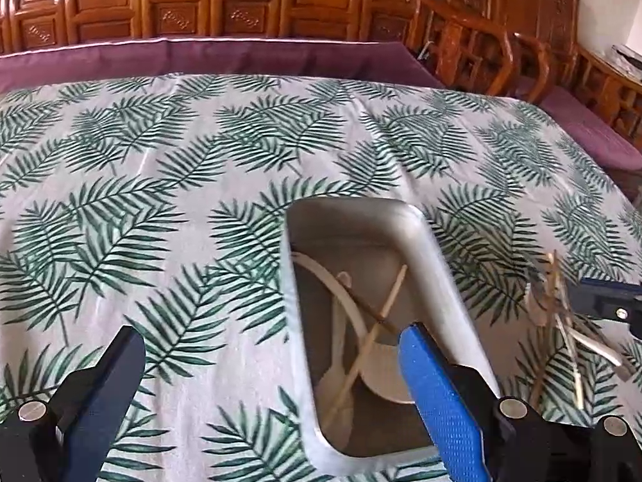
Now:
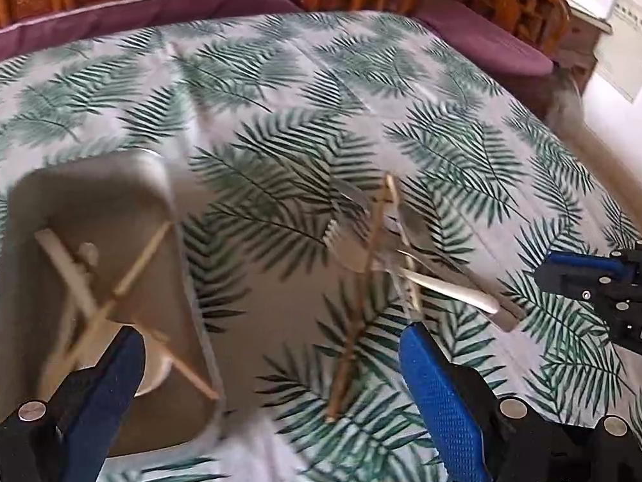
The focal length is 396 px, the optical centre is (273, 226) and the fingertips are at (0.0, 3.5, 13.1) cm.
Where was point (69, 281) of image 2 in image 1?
[344, 304]
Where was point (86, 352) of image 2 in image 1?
[364, 369]
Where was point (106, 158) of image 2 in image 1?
[369, 201]
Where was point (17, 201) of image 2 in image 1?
[290, 222]
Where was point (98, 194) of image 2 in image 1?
[345, 230]
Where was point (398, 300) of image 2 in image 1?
[562, 349]
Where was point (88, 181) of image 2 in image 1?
[350, 218]
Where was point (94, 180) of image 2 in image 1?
[356, 218]
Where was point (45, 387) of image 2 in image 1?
[324, 396]
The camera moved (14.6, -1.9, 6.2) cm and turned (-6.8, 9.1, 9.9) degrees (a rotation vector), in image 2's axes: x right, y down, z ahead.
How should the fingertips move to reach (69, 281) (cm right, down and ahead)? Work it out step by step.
In image 1: (344, 304)
Lens distortion: too large to triangulate
Estimated depth ≈ 23.5 cm
Right of the camera ≈ -13.5 cm
Down from the camera ≈ 3.6 cm
From the fingertips = (right, down, depth) − fingertips = (-13.5, 3.6, 23.5) − (0.0, 3.5, 13.1) = (-13.5, 0.1, 10.4) cm
Between the fingers? no
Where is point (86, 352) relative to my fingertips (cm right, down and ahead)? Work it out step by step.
In image 1: (364, 369)
Lens distortion: too large to triangulate
Estimated depth ≈ 21.0 cm
Right of the camera ≈ -11.2 cm
Down from the camera ≈ 7.6 cm
From the fingertips = (right, down, depth) − fingertips = (-11.2, 7.6, 21.0) − (0.0, 3.5, 13.1) = (-11.2, 4.1, 7.9) cm
Between the fingers? no
